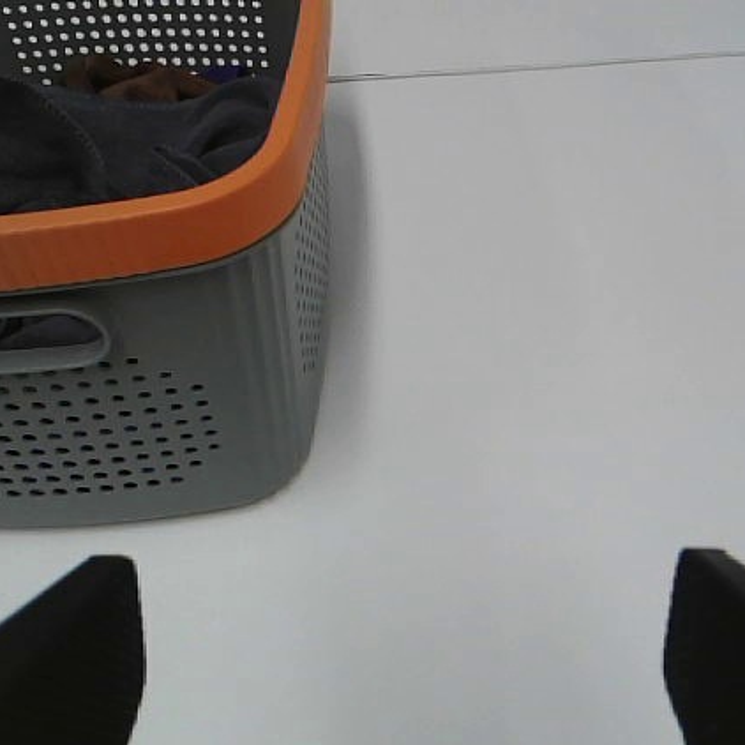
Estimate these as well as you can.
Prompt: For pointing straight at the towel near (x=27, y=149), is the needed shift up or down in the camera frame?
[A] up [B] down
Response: A

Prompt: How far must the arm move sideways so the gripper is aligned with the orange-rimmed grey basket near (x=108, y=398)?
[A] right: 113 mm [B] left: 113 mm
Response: B

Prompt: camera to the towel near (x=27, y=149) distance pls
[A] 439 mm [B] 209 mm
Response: A

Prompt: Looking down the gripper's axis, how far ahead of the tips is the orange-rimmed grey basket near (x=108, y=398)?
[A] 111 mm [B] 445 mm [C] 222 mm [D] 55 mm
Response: C

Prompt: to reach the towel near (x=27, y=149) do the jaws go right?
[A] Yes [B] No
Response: B

